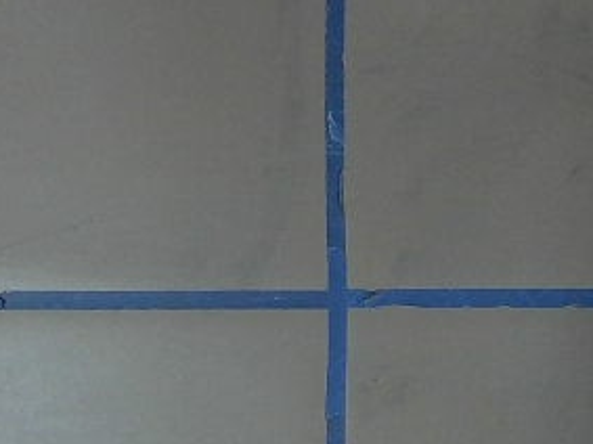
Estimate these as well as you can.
depth reading for pixel (552, 403):
0.516 m
camera range to pixel (397, 197):
0.519 m
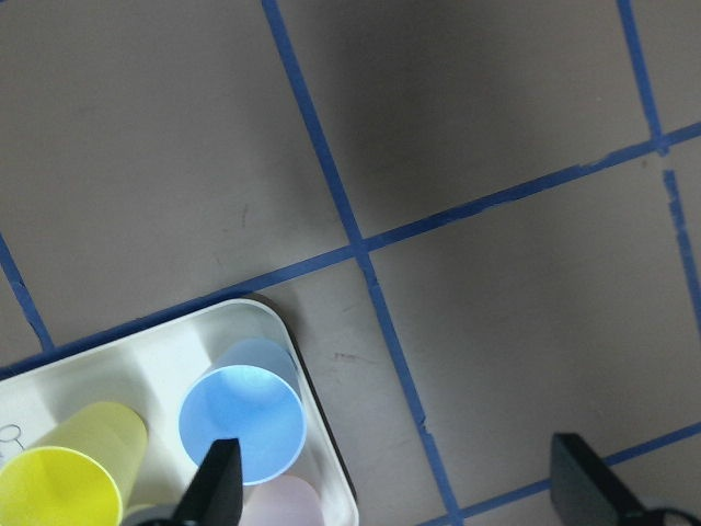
depth reading for pixel (498, 212):
0.381 m
camera range to pixel (497, 378):
0.404 m
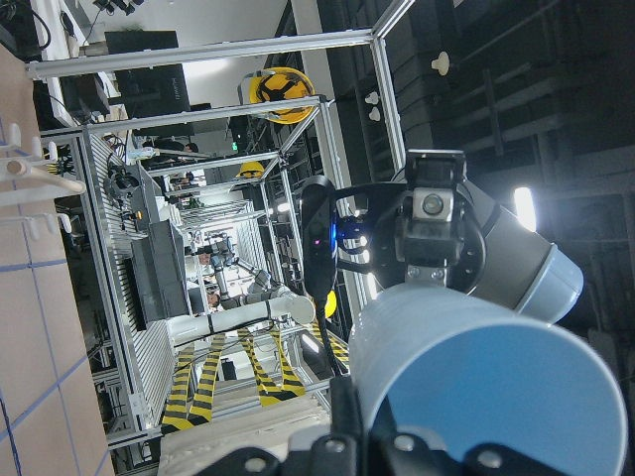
depth reading for pixel (7, 172):
0.469 m
camera range to pixel (52, 415):
0.865 m
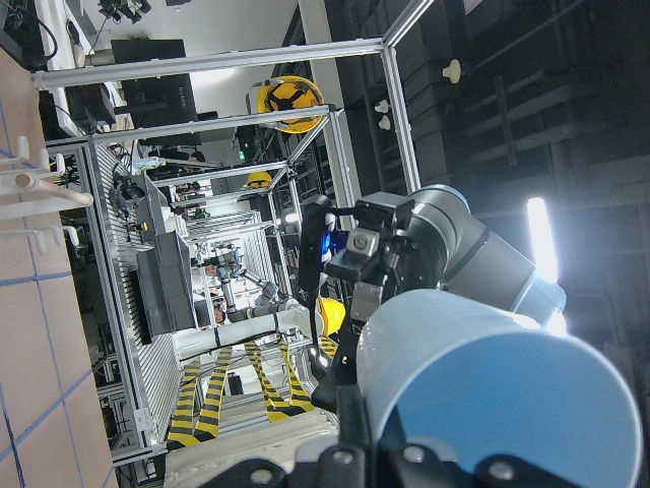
depth reading for pixel (388, 373):
0.140 m
camera range to pixel (16, 327):
0.785 m
